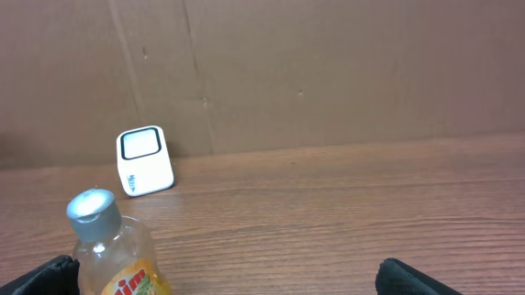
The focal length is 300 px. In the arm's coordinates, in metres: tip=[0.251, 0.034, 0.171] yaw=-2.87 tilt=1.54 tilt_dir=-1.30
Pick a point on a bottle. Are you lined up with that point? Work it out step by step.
Bottle: pixel (126, 294)
Spot straight below the gripper: below the image
Offset right in the image ≈ -0.093 m
Offset up in the image ≈ 0.080 m
Image right, in the arm's axes = (cos(yaw), sin(yaw)) = (cos(-2.87), sin(-2.87)) = (-0.963, -0.268)
Image up, in the arm's axes = (-sin(yaw), cos(yaw)) = (0.268, -0.963)
Move = offset right × image right + offset up × image up = -0.093 × (-0.963, -0.268) + 0.080 × (0.268, -0.963) = (0.111, -0.052) m
Target = tip + move = (0.251, 0.034) + (0.111, -0.052) = (0.362, -0.018) m
Distance to move = √(0.111² + (-0.052)²) = 0.123 m
Lined up (within 0.02 m)? 0.123 ≥ 0.02, so no
